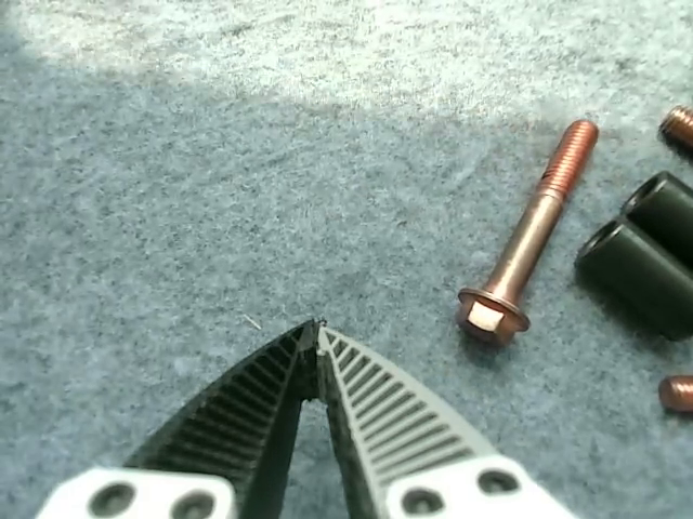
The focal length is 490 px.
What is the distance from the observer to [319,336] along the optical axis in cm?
12.3

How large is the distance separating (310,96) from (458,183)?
0.06m

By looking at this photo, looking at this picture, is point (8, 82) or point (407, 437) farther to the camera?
point (8, 82)

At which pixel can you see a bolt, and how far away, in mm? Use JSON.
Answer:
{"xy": [525, 243], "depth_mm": 139}

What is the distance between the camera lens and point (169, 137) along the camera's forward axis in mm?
159

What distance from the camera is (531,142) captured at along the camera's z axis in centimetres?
15.7

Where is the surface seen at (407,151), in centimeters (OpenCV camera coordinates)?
(2.0, -3.5, 15.7)

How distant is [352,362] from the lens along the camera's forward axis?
11.1 centimetres

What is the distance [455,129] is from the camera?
15.8cm

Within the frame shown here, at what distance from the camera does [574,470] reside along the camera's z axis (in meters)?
0.14

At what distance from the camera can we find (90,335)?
147mm

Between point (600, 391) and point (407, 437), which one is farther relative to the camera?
point (600, 391)

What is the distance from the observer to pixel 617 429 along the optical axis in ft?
0.46

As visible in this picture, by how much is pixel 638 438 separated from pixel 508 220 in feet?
0.24

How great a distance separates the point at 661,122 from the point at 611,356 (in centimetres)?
7.8

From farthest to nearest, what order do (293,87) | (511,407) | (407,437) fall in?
(293,87) > (511,407) > (407,437)

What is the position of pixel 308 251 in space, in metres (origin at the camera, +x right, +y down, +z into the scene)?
(-0.012, -0.003, 0.151)

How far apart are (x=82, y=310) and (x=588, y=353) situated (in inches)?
5.95
